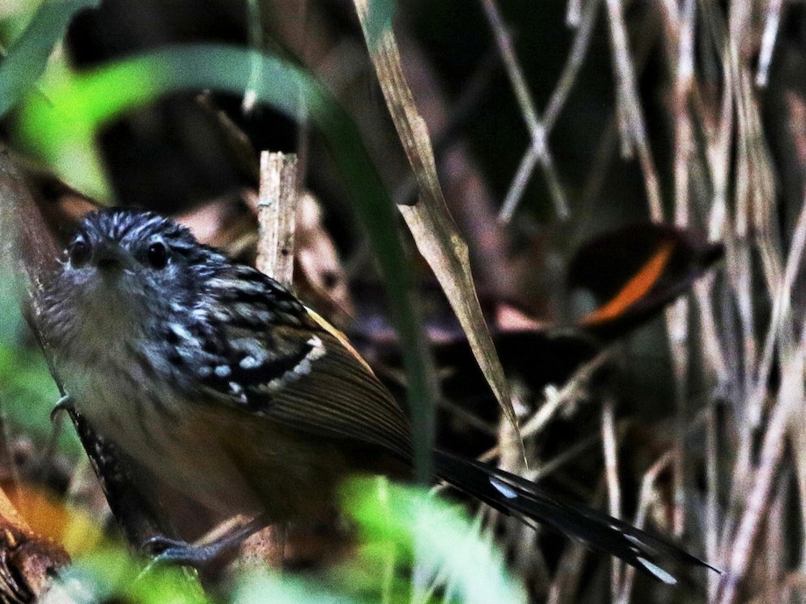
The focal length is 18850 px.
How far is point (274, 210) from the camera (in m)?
3.721
